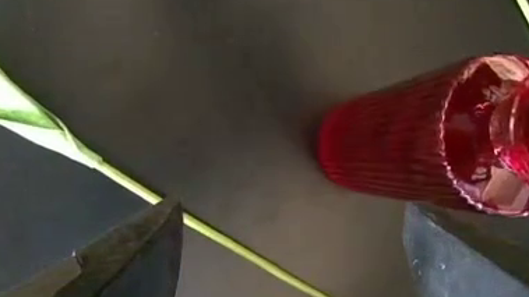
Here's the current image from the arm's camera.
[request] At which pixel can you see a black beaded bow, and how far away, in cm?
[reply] The camera can't see the black beaded bow from here.
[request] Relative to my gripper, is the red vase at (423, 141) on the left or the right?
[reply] Hmm, right.
